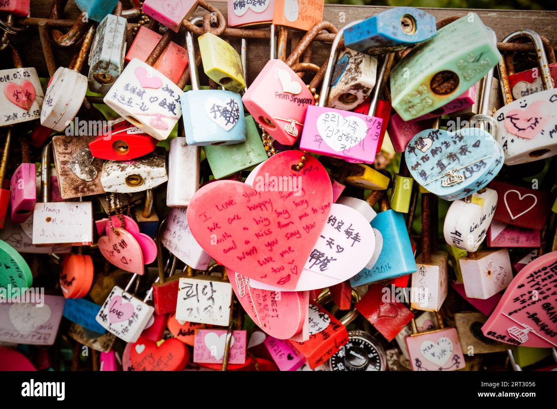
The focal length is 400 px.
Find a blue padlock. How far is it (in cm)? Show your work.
Position in the image: (210, 109)
Endpoints: (190, 19), (223, 144)
Span in pixels = sqrt((223 - 190)**2 + (144 - 19)**2) = 129 px
Actual span ~ 8.6 cm
Depth = focal length * actual span / span in pixels = 400 * 8.6 / 129 = 26.7 cm
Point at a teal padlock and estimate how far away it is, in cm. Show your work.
Position in the image: (442, 67)
Endpoints: (393, 107), (488, 31)
Span in pixels = sqrt((488 - 393)**2 + (107 - 31)**2) = 122 px
Actual span ~ 7.4 cm
Depth = focal length * actual span / span in pixels = 400 * 7.4 / 122 = 24.3 cm
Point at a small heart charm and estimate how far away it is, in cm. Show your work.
Position in the image: (122, 251)
Endpoints: (105, 235), (143, 270)
Span in pixels = sqrt((143 - 105)**2 + (270 - 235)**2) = 52 px
Actual span ~ 4.1 cm
Depth = focal length * actual span / span in pixels = 400 * 4.1 / 52 = 31.5 cm
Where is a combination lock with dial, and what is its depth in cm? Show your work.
Position in the image: (359, 354)
Endpoints: (329, 360), (384, 351)
Span in pixels = sqrt((384 - 329)**2 + (360 - 351)**2) = 56 px
Actual span ~ 5.0 cm
Depth = focal length * actual span / span in pixels = 400 * 5.0 / 56 = 35.7 cm
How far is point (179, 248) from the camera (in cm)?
32.8
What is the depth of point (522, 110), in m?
0.270
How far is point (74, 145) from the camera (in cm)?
31.1
